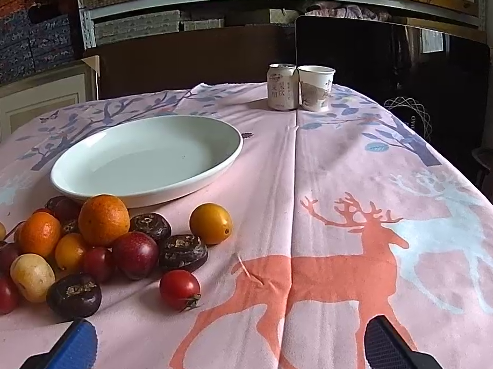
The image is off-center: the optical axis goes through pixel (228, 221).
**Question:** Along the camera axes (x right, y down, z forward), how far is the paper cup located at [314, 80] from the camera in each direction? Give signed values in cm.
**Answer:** (15.8, -28.0, 57.4)

